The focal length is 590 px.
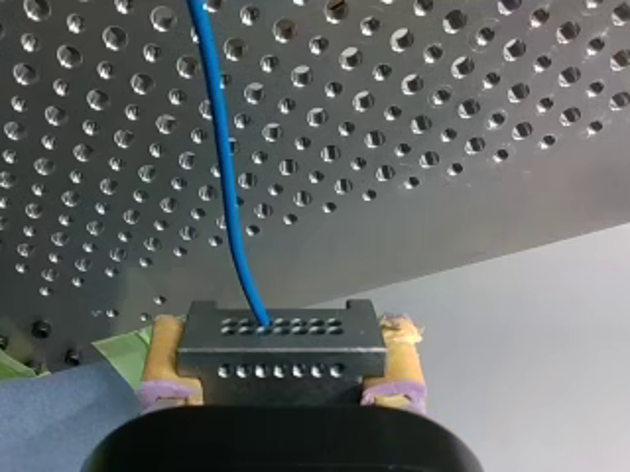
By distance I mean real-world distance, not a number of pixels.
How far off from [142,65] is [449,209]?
0.158 m

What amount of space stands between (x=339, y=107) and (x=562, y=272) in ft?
0.588

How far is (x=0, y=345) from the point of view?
33.8cm

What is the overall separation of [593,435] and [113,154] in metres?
0.448

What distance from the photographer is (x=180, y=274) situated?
311 mm

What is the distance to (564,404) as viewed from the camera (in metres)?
0.459

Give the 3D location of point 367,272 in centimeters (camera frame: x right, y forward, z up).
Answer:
(2.8, 32.3, -2.0)

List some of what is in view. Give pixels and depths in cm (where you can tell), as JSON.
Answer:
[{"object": "blue cable", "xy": [223, 156]}, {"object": "black connector", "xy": [278, 333]}, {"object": "perforated table", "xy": [445, 148], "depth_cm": 26.9}]

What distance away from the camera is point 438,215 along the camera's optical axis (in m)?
0.297

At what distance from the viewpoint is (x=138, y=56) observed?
22.6 cm

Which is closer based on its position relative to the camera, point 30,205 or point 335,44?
point 335,44

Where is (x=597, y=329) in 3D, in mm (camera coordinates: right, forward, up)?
(180, 393, -60)

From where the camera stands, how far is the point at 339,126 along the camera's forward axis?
25.6cm

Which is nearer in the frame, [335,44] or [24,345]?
[335,44]

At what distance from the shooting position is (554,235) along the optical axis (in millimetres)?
314

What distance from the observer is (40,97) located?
0.767 ft

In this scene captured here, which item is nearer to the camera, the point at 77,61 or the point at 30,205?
the point at 77,61
